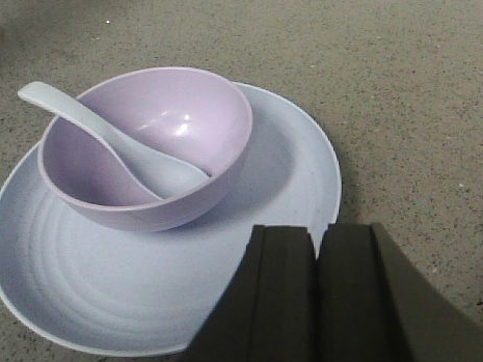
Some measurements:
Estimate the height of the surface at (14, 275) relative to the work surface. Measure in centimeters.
About 2.3 cm
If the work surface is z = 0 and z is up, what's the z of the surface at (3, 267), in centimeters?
About 2.7 cm
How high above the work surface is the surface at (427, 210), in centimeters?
About 0.0 cm
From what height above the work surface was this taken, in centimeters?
About 29.7 cm
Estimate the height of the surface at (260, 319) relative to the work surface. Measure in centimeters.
About 21.8 cm
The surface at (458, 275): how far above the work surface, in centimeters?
About 0.0 cm
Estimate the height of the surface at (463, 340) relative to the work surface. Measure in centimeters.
About 22.4 cm
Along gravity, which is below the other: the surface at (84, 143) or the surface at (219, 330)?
The surface at (84, 143)
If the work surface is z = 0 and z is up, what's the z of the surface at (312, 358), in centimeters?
About 22.2 cm
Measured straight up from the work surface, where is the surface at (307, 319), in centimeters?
About 21.9 cm
